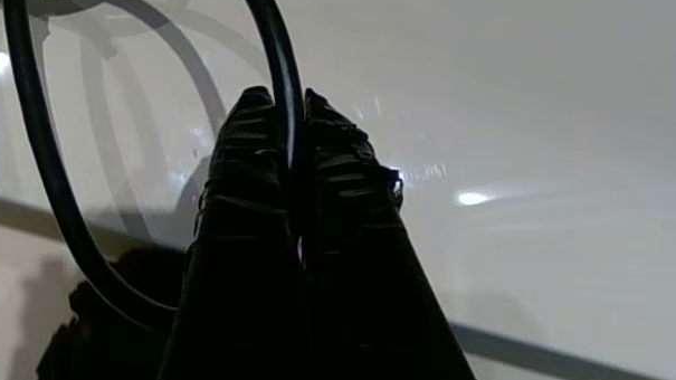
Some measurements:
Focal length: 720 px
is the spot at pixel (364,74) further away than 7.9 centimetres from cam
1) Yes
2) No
1
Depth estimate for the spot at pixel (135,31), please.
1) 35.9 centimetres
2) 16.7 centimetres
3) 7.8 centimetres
2
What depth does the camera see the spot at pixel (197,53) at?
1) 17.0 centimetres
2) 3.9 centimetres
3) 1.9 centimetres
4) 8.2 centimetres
1
